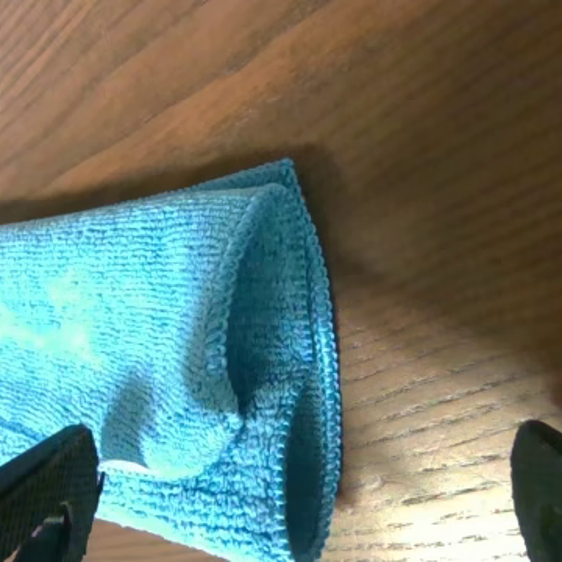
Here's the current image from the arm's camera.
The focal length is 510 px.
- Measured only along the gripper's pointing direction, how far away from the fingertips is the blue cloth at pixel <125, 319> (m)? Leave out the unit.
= 0.062
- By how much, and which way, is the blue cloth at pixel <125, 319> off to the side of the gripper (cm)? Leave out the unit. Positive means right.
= -5.2
